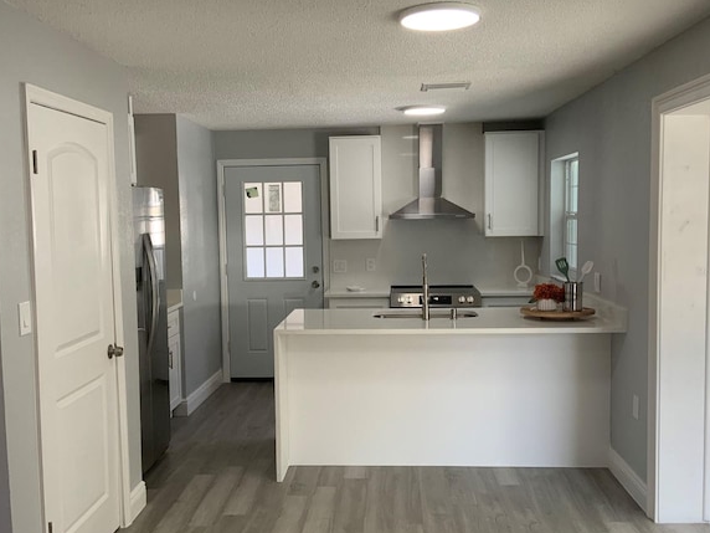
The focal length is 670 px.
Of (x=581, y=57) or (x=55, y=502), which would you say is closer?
(x=55, y=502)

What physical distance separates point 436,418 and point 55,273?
2388 mm

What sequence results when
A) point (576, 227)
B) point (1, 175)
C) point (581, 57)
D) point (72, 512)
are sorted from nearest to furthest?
point (1, 175), point (72, 512), point (581, 57), point (576, 227)

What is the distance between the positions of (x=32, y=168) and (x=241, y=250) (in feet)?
12.4

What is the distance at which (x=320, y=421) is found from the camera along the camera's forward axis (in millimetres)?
4148

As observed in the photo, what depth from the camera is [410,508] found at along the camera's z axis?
3.53 metres

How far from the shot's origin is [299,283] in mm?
6290

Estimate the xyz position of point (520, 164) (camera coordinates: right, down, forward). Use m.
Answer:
(1.43, -0.88, 5.79)

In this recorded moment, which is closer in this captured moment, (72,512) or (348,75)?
(72,512)

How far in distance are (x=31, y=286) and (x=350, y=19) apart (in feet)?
5.33

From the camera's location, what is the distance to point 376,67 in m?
3.59

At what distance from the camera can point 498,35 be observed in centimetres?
297

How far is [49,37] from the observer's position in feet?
8.89

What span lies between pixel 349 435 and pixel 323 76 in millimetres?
2161

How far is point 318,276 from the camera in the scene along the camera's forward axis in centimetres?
629

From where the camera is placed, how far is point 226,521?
341 cm

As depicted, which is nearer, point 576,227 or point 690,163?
point 690,163

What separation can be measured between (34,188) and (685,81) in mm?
2752

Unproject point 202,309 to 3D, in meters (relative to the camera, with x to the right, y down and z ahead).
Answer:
(-1.33, 0.38, 5.82)

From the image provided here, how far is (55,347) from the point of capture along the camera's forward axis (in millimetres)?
2703

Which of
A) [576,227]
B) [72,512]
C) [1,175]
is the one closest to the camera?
[1,175]

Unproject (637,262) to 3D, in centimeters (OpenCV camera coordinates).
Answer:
(147, -2, 350)

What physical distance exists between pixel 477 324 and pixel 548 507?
104 centimetres
